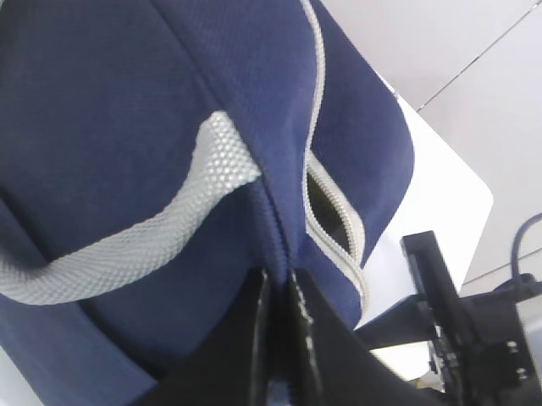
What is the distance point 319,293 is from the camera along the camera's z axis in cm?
10.2

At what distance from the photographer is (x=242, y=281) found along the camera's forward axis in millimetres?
116

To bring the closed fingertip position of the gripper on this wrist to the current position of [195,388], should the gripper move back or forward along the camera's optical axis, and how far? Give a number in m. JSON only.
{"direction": "back", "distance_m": 0.055}

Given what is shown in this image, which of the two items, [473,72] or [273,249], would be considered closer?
[273,249]

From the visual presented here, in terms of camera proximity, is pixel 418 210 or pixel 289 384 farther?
pixel 418 210

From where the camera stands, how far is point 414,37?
827 millimetres

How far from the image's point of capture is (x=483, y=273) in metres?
1.010

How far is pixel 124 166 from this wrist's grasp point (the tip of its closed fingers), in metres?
0.063

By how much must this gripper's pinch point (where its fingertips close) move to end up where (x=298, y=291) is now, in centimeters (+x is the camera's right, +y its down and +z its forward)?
(0.4, -1.1, -2.1)

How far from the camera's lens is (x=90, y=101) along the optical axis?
0.124 metres

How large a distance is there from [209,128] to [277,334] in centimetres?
5.5

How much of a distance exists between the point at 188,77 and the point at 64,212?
71 mm

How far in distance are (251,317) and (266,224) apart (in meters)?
0.024

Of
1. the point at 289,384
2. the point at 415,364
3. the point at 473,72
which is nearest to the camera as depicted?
the point at 289,384

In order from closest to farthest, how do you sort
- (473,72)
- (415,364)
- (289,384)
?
(289,384), (415,364), (473,72)

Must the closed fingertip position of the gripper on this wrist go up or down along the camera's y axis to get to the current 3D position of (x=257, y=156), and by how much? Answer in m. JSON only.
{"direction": "up", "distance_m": 0.043}

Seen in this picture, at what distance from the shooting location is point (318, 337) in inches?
3.21

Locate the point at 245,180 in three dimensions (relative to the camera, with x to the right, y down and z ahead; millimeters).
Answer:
(-6, -2, 101)

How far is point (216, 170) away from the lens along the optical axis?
10.1 centimetres

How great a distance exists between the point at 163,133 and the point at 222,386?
0.235 feet

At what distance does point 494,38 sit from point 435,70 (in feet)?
0.378

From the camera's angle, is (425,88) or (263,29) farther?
(425,88)

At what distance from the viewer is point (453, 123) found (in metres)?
0.894

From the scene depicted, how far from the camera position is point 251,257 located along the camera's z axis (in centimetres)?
11.1

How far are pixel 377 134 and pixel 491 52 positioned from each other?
30.09 inches

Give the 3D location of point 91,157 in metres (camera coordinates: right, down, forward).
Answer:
(-0.056, -0.010, 0.131)

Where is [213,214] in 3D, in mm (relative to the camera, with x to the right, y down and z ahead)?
(-15, 7, 112)
